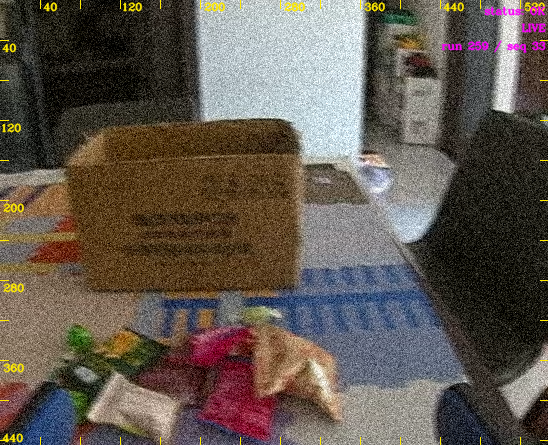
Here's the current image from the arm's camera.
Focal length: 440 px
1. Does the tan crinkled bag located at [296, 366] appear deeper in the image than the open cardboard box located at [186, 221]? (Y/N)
N
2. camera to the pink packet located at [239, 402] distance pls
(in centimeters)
~30.3 centimeters
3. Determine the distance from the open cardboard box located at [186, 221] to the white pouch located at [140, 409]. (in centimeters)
~19.2 centimeters
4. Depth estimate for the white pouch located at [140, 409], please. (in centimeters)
~27.7 centimeters
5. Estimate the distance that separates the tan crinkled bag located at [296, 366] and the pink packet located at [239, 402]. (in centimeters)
~5.2 centimeters
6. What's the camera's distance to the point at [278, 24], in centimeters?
~144.5 centimeters
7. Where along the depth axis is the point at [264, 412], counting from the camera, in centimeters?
~29.5 centimeters
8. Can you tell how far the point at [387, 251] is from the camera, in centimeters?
~53.5 centimeters
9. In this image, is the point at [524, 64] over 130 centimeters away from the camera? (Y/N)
Y
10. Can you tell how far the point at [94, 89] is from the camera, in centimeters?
~336.3 centimeters
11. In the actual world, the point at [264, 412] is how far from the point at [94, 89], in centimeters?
~364.4 centimeters
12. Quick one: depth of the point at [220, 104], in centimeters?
~156.4 centimeters
